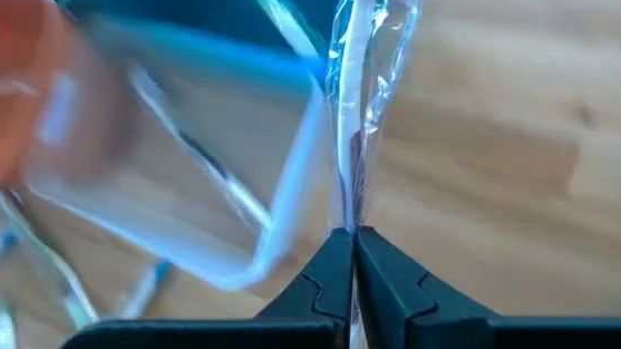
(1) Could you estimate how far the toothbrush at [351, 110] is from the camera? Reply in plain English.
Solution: Looks like 9.7 cm.
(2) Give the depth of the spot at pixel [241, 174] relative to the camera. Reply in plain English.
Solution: The camera is 27.4 cm from the spot at pixel [241, 174].
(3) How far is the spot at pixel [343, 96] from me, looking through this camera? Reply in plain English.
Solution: It's 9.6 cm away.
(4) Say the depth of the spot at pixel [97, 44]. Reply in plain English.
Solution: 25.8 cm from the camera.
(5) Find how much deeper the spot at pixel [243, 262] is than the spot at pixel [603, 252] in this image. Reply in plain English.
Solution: My estimate is 5.9 cm.
